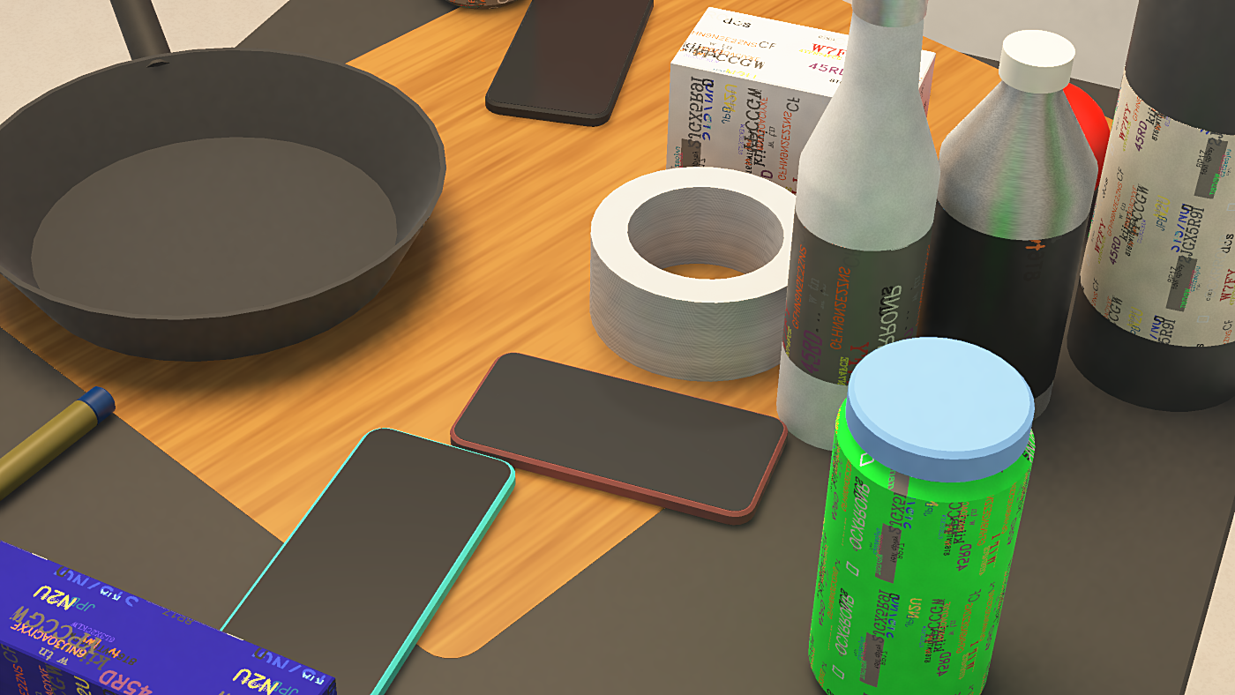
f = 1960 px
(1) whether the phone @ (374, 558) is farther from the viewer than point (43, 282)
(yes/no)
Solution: no
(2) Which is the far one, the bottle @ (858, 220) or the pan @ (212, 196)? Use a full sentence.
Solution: Comparing how far the bottle @ (858, 220) and the pan @ (212, 196) are from the camera, the farther is the pan.
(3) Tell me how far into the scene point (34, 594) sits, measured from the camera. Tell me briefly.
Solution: Point (34, 594) has a depth from the camera of 0.769 m.
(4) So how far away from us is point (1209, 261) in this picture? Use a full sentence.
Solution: The estimated depth of point (1209, 261) from the camera is 0.869 m.
